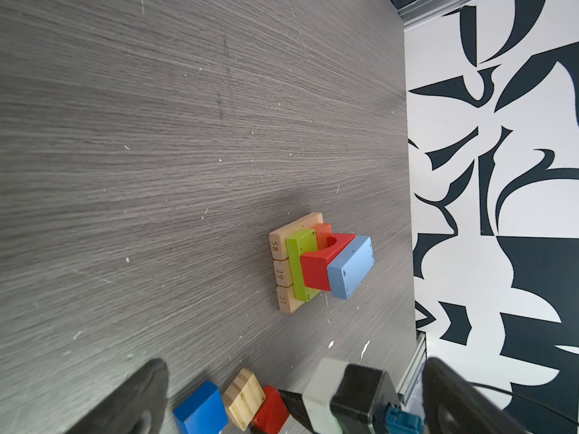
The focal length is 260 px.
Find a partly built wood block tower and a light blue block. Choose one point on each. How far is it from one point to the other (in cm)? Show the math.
Partly built wood block tower: at (317, 259), depth: about 22.6 cm
Light blue block: at (350, 268), depth: about 21.8 cm
Gap in the image plane: about 2.6 cm
Depth gap = 22.6 - 21.8 = 0.8 cm
Straight-line distance = sqrt(gap in the image plane^2 + depth gap^2) = sqrt(2.6^2 + 0.8^2) = 2.7 cm
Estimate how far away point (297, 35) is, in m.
0.28
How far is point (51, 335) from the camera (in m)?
0.13
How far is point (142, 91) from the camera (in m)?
0.16
